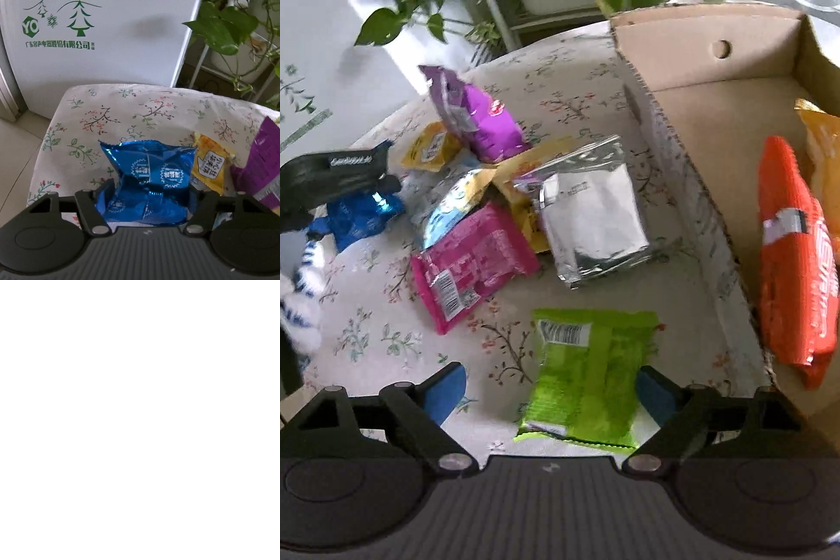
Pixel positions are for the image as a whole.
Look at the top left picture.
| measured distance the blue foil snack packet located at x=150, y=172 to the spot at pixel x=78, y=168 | 93 millimeters |
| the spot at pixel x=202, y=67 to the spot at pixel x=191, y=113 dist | 320 millimeters |
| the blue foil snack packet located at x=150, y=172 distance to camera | 115 millimeters |
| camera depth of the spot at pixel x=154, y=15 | 178 millimeters |
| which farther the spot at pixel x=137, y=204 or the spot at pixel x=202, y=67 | the spot at pixel x=202, y=67 |
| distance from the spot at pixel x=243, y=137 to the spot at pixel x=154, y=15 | 240 millimeters |
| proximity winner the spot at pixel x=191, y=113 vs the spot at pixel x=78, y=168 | the spot at pixel x=78, y=168 |
